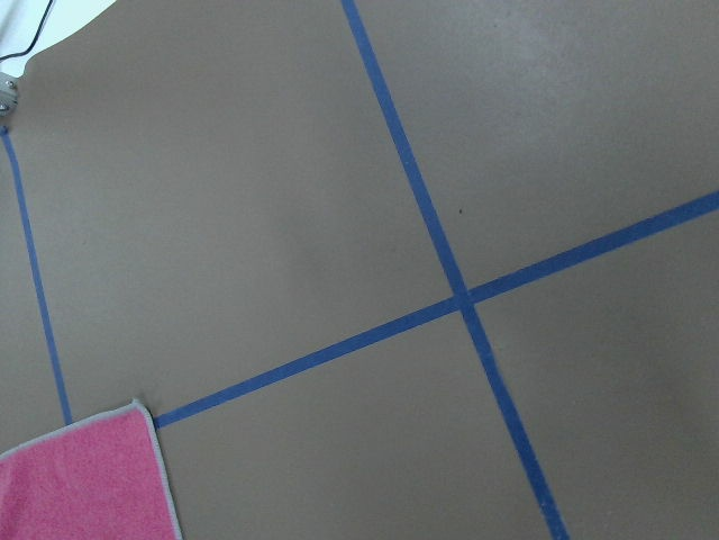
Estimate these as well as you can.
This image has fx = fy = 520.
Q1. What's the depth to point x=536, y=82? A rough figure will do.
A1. 13 inches

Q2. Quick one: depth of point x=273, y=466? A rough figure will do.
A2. 16 inches

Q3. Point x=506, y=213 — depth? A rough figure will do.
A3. 13 inches

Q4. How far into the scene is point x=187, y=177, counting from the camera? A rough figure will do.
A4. 18 inches

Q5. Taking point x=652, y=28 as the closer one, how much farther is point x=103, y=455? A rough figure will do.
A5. 6 inches

